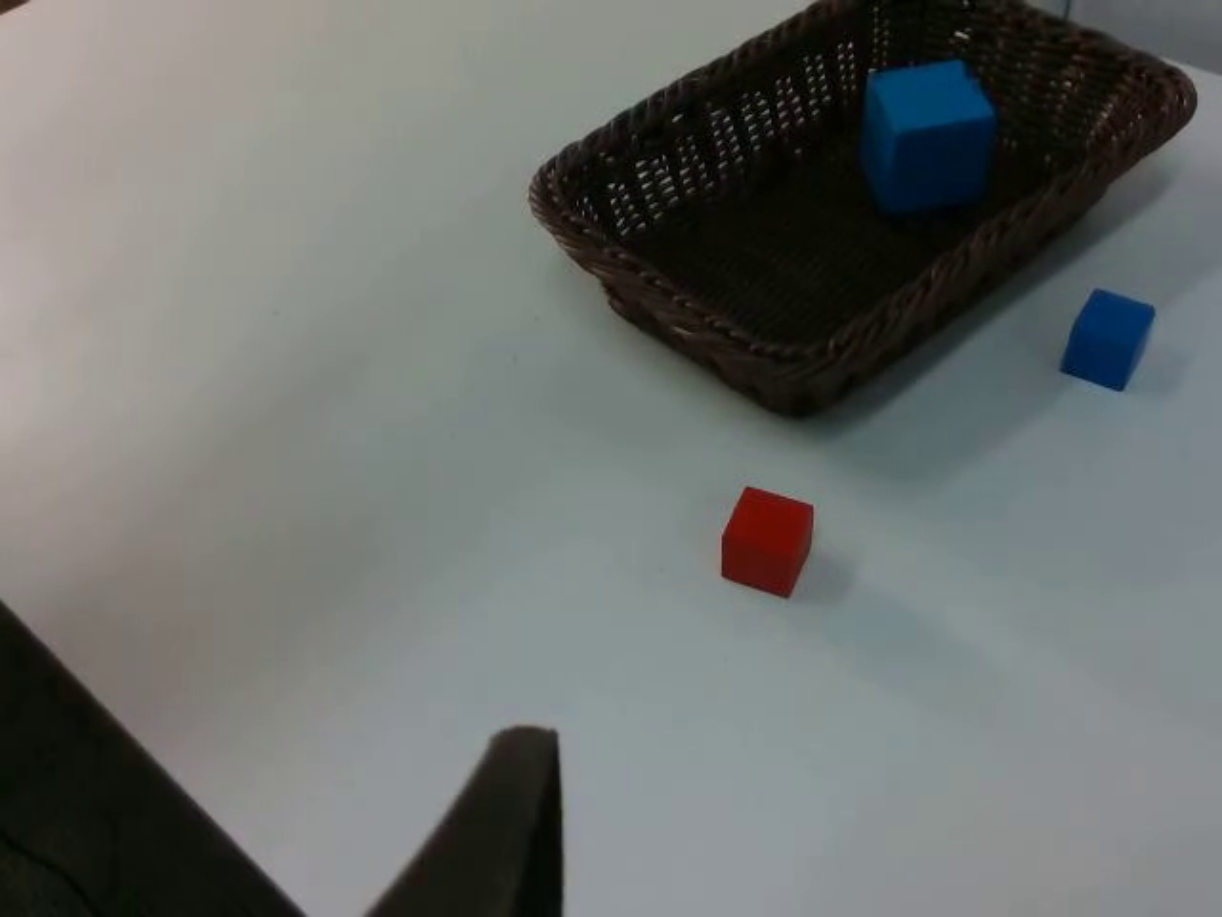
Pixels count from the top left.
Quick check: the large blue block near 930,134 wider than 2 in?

yes

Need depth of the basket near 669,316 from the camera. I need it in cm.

about 50.3 cm

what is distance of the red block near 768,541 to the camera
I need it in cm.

about 45.4 cm

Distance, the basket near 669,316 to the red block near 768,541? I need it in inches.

about 4.5 in

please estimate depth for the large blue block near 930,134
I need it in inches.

about 22.1 in

